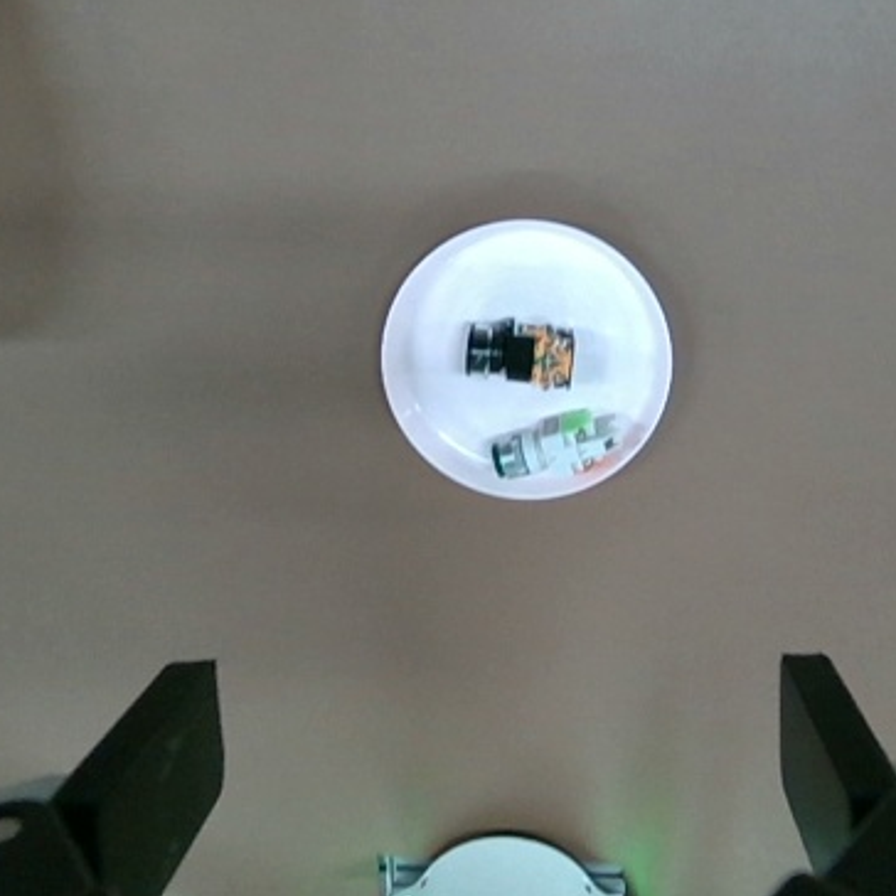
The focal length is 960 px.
* **the small white plate seen at (542, 274) depth along approach from fingertips (cm):** 44.5
* **the small white plate seen at (542, 274) vertical displacement from TCP boresight, wrist camera (cm):** up: 4.3
* **the small white plate seen at (542, 274) lateral offset relative to the gripper (cm):** right: 0.3
